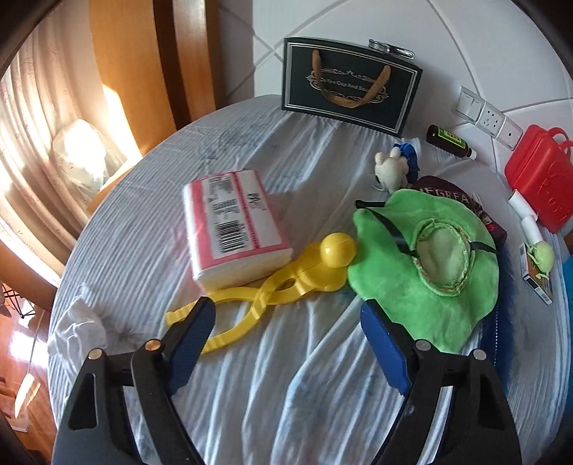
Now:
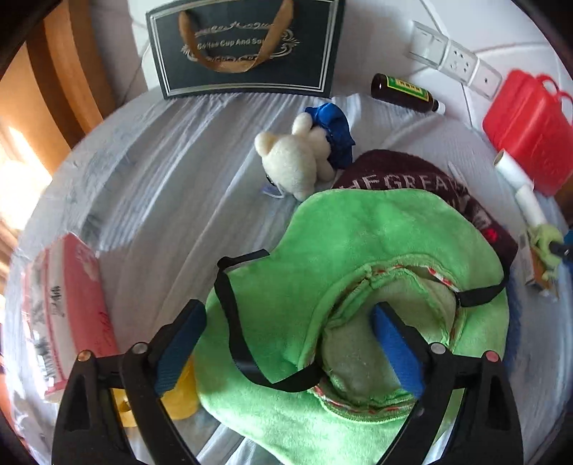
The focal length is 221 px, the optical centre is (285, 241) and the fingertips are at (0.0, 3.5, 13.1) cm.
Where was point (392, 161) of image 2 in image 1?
[440, 183]
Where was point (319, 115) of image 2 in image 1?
[403, 149]
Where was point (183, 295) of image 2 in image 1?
[336, 223]
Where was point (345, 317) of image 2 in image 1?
[424, 236]
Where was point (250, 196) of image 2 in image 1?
[366, 186]
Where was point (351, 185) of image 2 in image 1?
[419, 190]
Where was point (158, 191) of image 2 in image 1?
[308, 170]
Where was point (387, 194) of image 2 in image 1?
[437, 197]
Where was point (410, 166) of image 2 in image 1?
[449, 187]
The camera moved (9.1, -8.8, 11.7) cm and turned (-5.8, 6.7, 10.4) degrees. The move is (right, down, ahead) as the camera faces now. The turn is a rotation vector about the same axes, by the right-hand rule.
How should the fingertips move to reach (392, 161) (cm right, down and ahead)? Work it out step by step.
Match in image 1: (440, 183)
Lens distortion: too large to triangulate
Depth ~ 17.5 cm
Right of the camera ~ 9.8 cm
Down from the camera ~ -7.4 cm
Offset = (right, down, depth) - fingertips = (9.8, -7.4, 17.5) - (0.0, 3.5, 13.1) = (9.8, -10.9, 4.4) cm
Between the fingers? no
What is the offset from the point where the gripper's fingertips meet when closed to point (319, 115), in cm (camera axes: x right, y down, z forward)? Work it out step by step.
Match in image 1: (403, 149)
Lens distortion: too large to triangulate
Depth ~ 17.6 cm
Right of the camera ~ 3.1 cm
Down from the camera ~ -11.5 cm
Offset = (right, down, depth) - fingertips = (3.1, -11.5, 17.6) - (0.0, 3.5, 13.1) = (3.1, -15.0, 4.5) cm
Between the fingers? no
